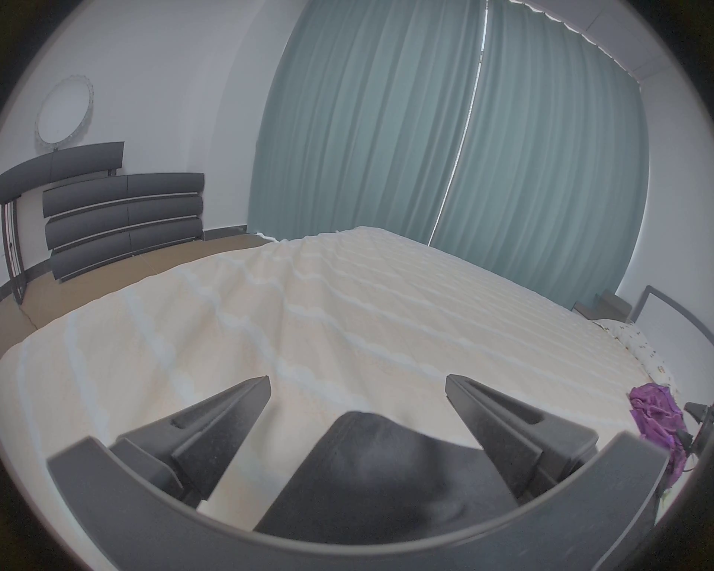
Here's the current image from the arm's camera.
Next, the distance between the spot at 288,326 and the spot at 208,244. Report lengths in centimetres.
164.3 centimetres
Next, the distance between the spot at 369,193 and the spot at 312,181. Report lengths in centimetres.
48.2 centimetres
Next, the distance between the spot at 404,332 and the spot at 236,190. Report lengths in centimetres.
186.8 centimetres
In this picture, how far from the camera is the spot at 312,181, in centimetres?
138.3 centimetres
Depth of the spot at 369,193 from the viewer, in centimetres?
127.1 centimetres
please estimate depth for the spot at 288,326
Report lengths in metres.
0.184 metres
